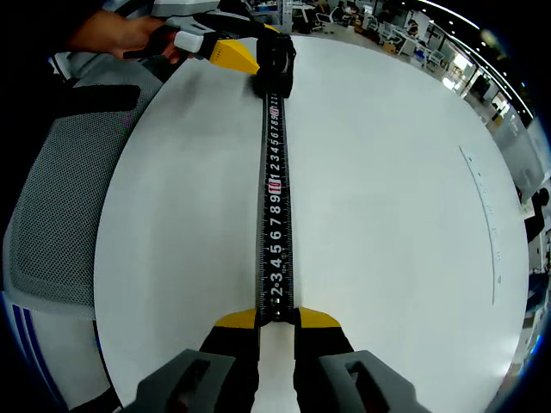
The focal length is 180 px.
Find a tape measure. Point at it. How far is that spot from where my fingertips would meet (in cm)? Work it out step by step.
Where the fingertips would meet: at (283, 302), depth ≈ 12.5 cm
Tape measure: at (274, 287), depth ≈ 11.0 cm
Ahead = object depth − fingertip depth = 11.0 − 12.5 = -1.5 cm
Right of the fingertips ≈ -0.6 cm
Down from the fingertips ≈ -1.8 cm
Straight-line distance = √(ahead² + right² + down²) = √((-1.5)² + (-0.6)² + (-1.8)²) = 2.4 cm
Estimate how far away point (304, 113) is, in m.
0.186
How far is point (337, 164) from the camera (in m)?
0.164
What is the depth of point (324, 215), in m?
0.149
